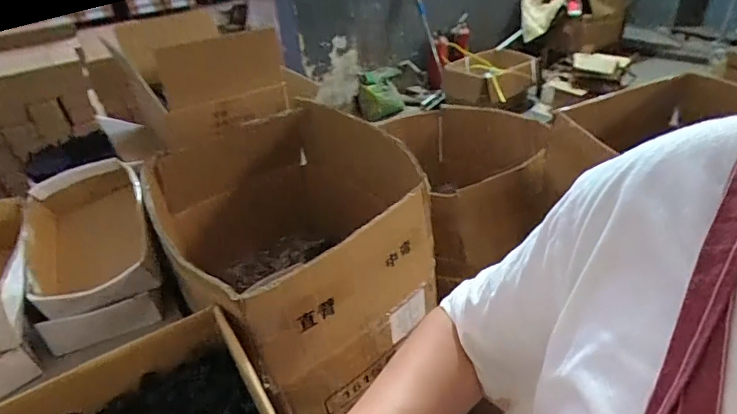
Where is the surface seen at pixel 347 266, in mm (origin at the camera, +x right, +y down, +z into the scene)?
(-26, 75, 588)

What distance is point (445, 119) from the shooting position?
1337mm

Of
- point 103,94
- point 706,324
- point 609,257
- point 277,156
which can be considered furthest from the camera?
point 103,94

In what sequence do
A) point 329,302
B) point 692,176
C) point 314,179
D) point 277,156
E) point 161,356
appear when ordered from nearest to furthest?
point 692,176 < point 161,356 < point 329,302 < point 277,156 < point 314,179

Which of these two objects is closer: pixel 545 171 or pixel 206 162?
pixel 545 171

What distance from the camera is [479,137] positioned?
143.7 centimetres

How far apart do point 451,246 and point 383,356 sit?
12.75 inches

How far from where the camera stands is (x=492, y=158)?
60.08 inches

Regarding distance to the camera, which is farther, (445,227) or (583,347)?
(445,227)

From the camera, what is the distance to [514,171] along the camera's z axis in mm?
921

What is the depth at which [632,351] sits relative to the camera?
18.7cm

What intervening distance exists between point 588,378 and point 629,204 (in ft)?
0.266

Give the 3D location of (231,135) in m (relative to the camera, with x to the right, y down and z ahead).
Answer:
(-0.283, -0.147, 0.968)

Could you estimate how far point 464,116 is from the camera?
1342 mm

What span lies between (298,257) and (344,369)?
447 mm

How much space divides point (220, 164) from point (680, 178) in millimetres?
987

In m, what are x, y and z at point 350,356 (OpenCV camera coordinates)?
(-0.025, 0.212, 0.665)

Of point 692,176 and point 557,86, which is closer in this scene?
point 692,176

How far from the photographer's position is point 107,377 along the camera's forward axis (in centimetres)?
51.4

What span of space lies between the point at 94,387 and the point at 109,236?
38.0cm

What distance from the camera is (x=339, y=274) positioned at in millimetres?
584

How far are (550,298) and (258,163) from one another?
0.880 metres

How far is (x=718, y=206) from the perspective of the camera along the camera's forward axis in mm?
182
